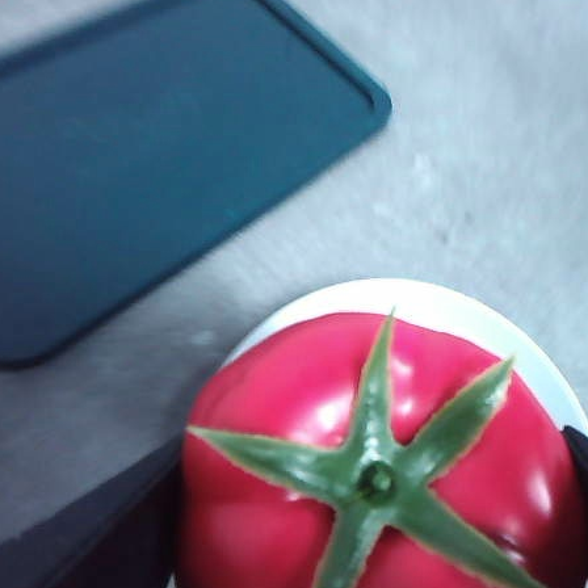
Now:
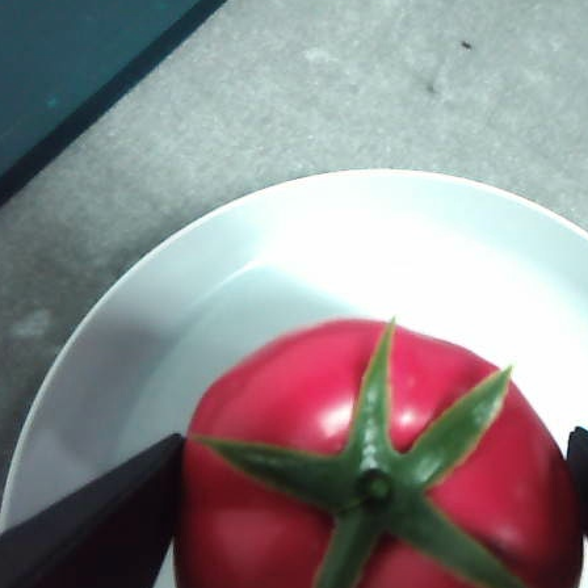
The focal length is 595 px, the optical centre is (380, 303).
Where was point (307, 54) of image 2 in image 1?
[375, 206]
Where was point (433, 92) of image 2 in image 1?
[445, 241]
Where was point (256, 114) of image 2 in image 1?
[341, 238]
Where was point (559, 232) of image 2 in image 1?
[510, 333]
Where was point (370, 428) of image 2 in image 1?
moved
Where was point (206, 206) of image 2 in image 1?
[307, 287]
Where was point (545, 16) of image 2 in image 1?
[516, 206]
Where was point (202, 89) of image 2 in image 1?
[311, 219]
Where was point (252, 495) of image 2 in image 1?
moved
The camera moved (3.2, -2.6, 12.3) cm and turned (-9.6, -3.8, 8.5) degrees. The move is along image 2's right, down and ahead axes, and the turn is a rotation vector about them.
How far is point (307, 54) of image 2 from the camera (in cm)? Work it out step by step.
Match in image 1: (375, 206)
Lens distortion: small
Corrected for the turn = (375, 206) rotated by (9.6, 3.8, -8.5) degrees = (393, 99)
Disparity in x = 393 - 307 = 86 px
Pixels from centre = 393 - 380 = 13 px
Depth = (focal length × move right - pixels from centre × move ahead) / disparity = (595 × 3.2 - 13 × 12.3) / 86 = (1904 - 159.9) / 86 = 1744.1 / 86 = 20.3 cm
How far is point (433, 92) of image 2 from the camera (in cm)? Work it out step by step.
Match in image 1: (445, 241)
Lens distortion: small
Corrected for the turn = (445, 241) rotated by (9.6, 3.8, -8.5) degrees = (470, 124)
Disparity in x = 470 - 433 = 37 px
Pixels from centre = 470 - 380 = 90 px
Depth = (focal length × move right - pixels from centre × move ahead) / disparity = (595 × 3.2 - 90 × 12.3) / 37 = (1904 - 1107) / 37 = 797 / 37 = 21.5 cm
